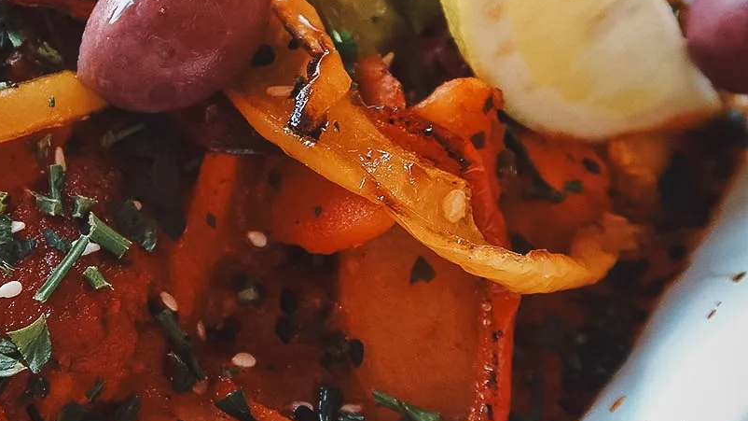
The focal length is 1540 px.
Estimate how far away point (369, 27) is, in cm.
22.1
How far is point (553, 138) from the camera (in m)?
0.221
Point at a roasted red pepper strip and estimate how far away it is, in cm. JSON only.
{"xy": [489, 367], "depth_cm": 20.3}
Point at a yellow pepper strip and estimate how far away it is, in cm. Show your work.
Location: (411, 184)
Edges: (240, 79), (596, 281)
Size in the image = sqrt((596 - 240)^2 + (281 - 79)^2) = 409 px
Actual size: about 5.3 cm
Distance from the camera = focal length * actual size / size in the image = 1540 * 5.3 / 409 = 20.0 cm
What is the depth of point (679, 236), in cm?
22.3
